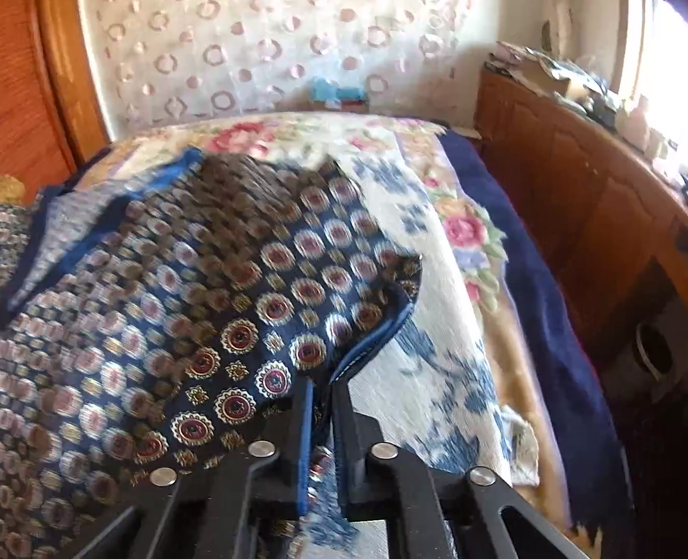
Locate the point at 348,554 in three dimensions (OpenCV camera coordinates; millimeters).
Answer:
(4, 97, 82)

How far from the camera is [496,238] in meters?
0.633

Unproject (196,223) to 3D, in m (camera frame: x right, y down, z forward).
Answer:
(-0.097, -0.039, 0.193)

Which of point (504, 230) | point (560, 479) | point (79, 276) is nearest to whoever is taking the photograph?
point (79, 276)

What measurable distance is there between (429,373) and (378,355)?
0.083 feet

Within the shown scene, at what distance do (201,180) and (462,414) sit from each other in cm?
24.7

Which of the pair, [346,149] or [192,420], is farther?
[346,149]

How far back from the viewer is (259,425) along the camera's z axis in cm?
10.7

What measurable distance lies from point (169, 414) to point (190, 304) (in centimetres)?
6.2

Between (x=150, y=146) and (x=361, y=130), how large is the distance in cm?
77.4

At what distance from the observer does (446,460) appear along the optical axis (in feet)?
0.354

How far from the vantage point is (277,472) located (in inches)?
2.61

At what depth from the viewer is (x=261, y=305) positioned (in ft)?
0.453

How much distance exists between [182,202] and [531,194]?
56.63 inches

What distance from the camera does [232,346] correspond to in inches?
4.94

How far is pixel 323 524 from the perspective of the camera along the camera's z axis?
0.090 meters

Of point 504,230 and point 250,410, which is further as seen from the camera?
point 504,230

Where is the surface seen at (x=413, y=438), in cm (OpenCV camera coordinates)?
(2.9, 6.4, 11.5)

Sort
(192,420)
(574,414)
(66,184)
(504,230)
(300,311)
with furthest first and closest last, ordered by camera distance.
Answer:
(66,184) > (504,230) > (574,414) > (300,311) > (192,420)

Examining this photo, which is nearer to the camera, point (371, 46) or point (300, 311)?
point (300, 311)

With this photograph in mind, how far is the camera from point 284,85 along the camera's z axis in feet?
5.162

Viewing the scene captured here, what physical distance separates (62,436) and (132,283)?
9.5 centimetres

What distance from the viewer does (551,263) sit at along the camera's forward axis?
3.614ft
